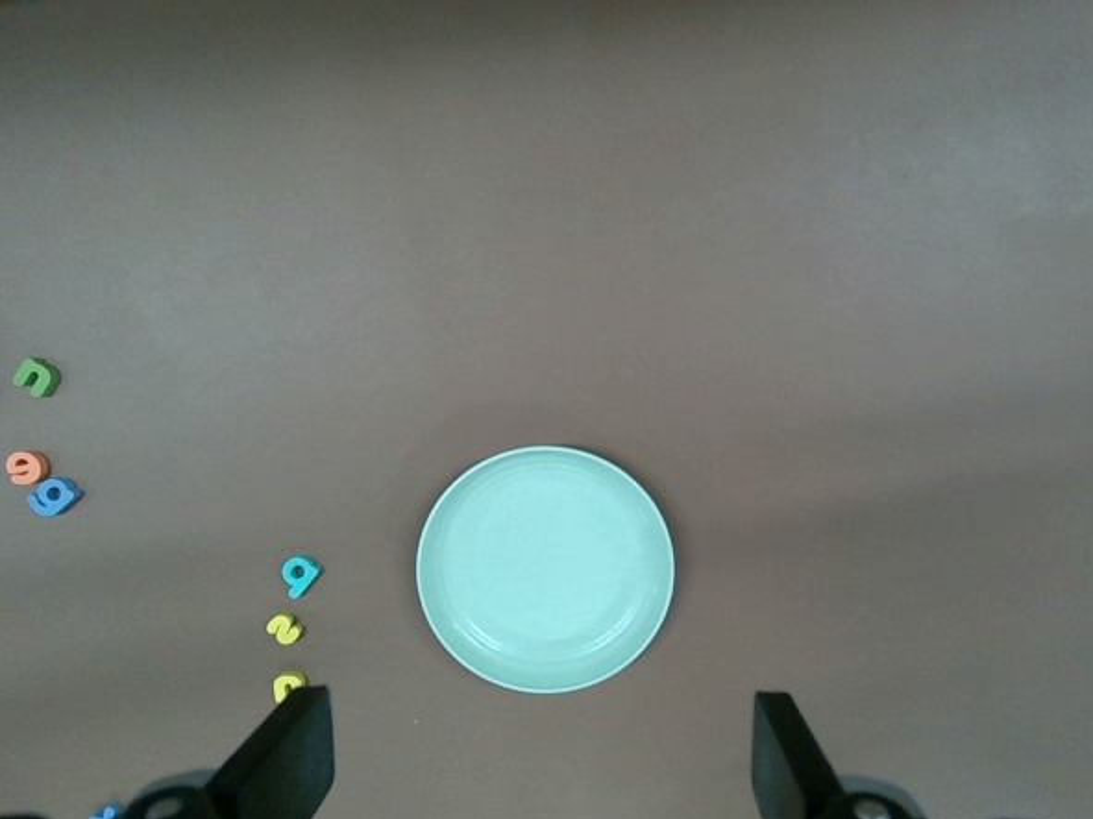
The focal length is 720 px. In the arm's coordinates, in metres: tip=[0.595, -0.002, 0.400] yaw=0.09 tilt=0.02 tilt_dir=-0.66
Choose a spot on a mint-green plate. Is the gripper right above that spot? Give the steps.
Mint-green plate: pixel (544, 568)
Where the gripper would land: (569, 460)
Error right in the picture ≈ -0.021 m
Error up in the picture ≈ -0.089 m
Picture right, in the arm's axes = (cos(yaw), sin(yaw)) = (cos(0.09), sin(0.09)) = (0.996, 0.090)
Picture up, in the arm's axes = (-sin(yaw), cos(yaw)) = (-0.090, 0.996)
Move = error right * picture right + error up * picture up = -0.021 * (0.996, 0.090) + (-0.089) * (-0.090, 0.996) = (-0.013, -0.091) m
Goal = tip + move = (0.595, -0.002) + (-0.013, -0.091) = (0.582, -0.093) m
Length of the move = sqrt((-0.013)^2 + (-0.091)^2) = 0.092 m
Lined up (within 0.02 m)? 0.092 >= 0.02, so no
